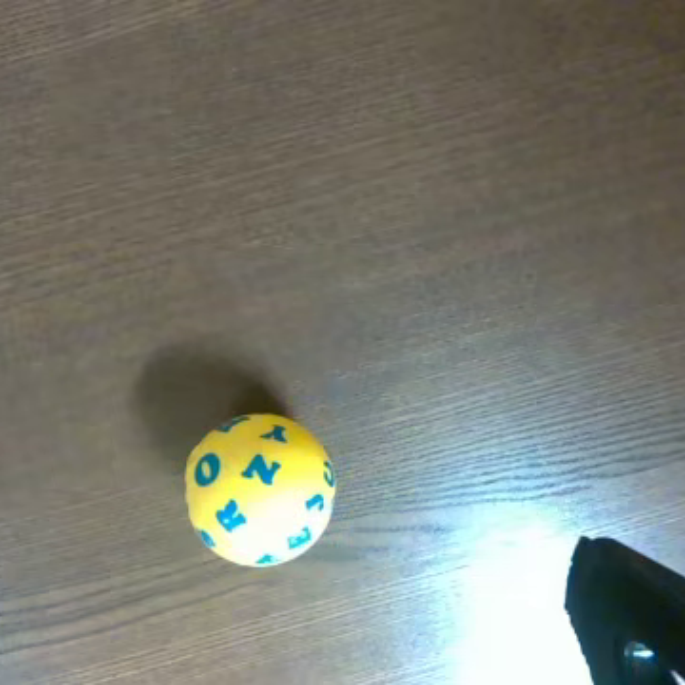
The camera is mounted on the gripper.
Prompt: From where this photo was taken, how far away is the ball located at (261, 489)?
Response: I'd say 0.245 meters.

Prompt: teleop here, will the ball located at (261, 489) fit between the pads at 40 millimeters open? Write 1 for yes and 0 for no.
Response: 0

